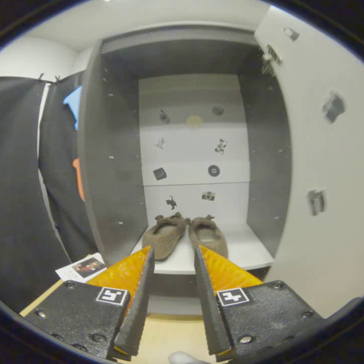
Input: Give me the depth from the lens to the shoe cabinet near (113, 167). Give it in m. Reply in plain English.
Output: I'd say 0.337 m.
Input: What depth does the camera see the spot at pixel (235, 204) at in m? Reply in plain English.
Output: It's roughly 0.529 m from the lens.
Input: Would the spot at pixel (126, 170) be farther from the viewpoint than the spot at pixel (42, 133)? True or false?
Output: False.
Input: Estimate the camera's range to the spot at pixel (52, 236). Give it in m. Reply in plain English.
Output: 0.734 m from the camera.
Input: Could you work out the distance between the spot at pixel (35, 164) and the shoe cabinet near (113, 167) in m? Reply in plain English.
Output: It comes to 0.823 m.
